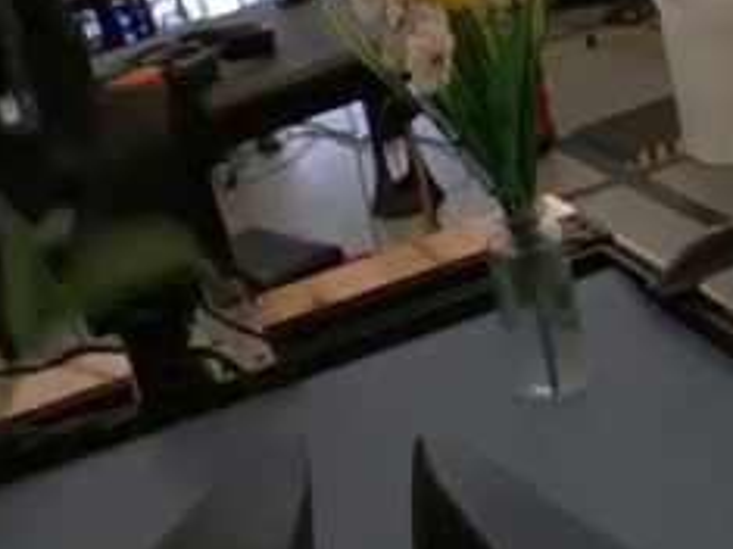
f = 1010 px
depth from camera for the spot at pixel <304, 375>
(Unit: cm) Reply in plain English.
The spot at pixel <304, 375> appears at a camera distance of 80.7 centimetres.

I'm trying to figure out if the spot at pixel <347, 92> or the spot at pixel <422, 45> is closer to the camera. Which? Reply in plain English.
Of the spot at pixel <347, 92> and the spot at pixel <422, 45>, the lower depth value goes to the spot at pixel <422, 45>.

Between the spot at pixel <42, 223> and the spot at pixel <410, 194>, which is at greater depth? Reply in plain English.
As for the spot at pixel <42, 223> and the spot at pixel <410, 194>, the farther away is the spot at pixel <410, 194>.

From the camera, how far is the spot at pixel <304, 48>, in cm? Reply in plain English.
The spot at pixel <304, 48> lies at roughly 123.0 centimetres from the camera.

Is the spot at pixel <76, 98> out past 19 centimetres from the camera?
Yes

